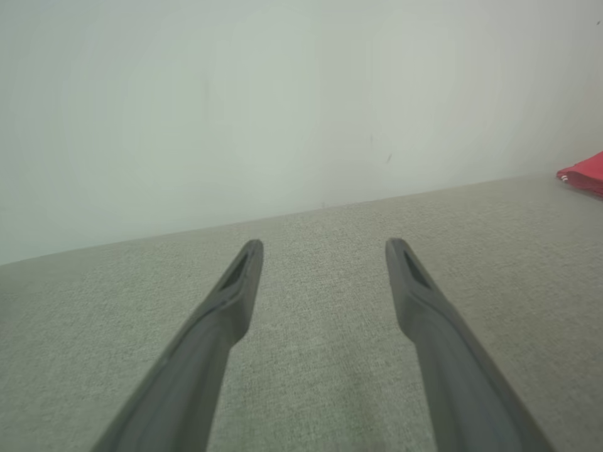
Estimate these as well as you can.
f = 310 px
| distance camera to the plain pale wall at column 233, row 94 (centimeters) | 42.2 |
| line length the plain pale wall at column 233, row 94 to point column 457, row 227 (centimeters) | 33.3 |
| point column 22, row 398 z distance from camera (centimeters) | 16.1 |
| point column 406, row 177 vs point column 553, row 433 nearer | point column 553, row 433 |
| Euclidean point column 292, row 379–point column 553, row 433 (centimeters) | 12.1 |
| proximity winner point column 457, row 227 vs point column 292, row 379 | point column 292, row 379 |
